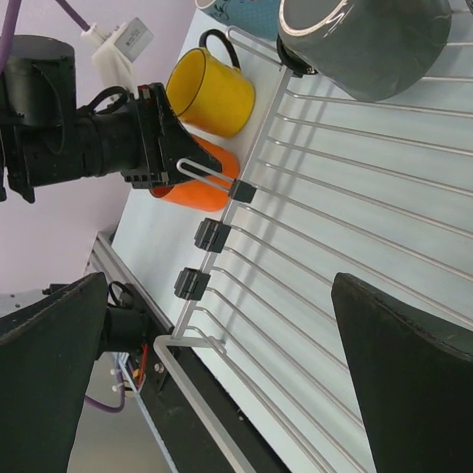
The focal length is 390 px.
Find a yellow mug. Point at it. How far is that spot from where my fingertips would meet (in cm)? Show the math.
Where the fingertips would meet: at (219, 279), depth ≈ 14.9 cm
Yellow mug: at (210, 95), depth ≈ 45.0 cm
Forward = object depth - fingertip depth = 45.0 - 14.9 = 30.1 cm
Right of the fingertips ≈ -1.2 cm
Down from the fingertips ≈ -17.8 cm
Distance = √(forward² + right² + down²) = √(30.1² + (-1.2)² + (-17.8)²) = 35.0 cm
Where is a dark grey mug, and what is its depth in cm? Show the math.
Pixel: (372, 42)
Opposite edges: (284, 47), (443, 47)
Apparent size = 443 - 284 = 159 px
True size ≈ 10.9 cm
Distance = focal length × true size / apparent size = 390 × 10.9 / 159 = 26.7 cm
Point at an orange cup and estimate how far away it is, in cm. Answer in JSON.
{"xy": [192, 193], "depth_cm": 45.7}
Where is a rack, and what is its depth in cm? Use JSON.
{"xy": [405, 193], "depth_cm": 31.2}
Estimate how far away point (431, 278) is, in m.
0.28
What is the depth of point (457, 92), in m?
0.29
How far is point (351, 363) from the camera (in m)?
0.13
